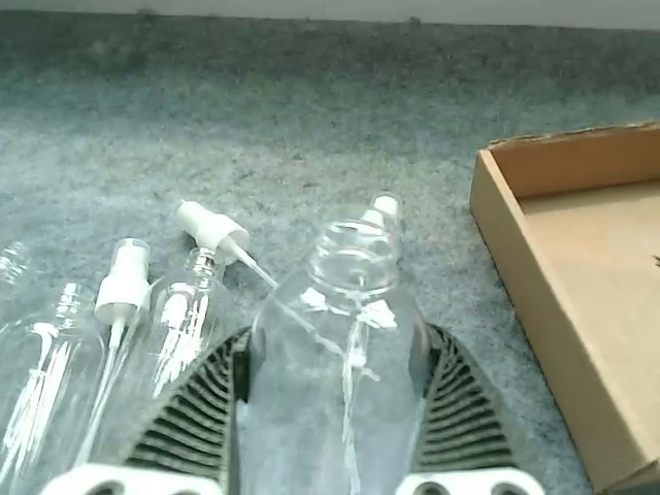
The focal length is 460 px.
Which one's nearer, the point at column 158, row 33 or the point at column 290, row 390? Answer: Going with the point at column 290, row 390.
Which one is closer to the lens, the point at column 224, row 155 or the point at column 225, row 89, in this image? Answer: The point at column 224, row 155 is in front.
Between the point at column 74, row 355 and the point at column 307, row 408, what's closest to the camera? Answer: That would be the point at column 307, row 408.
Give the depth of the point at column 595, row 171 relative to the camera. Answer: Roughly 25.7 centimetres.
